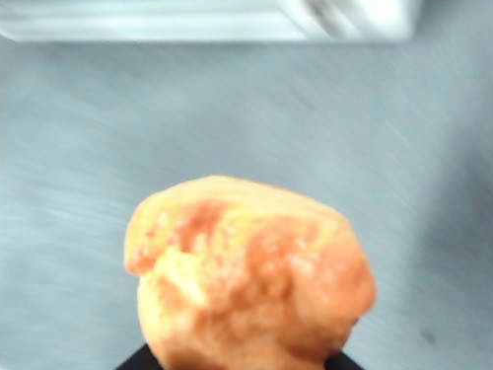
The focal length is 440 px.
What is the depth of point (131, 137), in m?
0.366
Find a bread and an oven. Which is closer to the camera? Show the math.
Bread: pixel (247, 292), depth ≈ 8.1 cm
Oven: pixel (177, 18), depth ≈ 31.2 cm
Depths: 8.1 < 31.2
Closer: bread
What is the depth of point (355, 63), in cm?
29.2
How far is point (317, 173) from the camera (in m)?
0.289
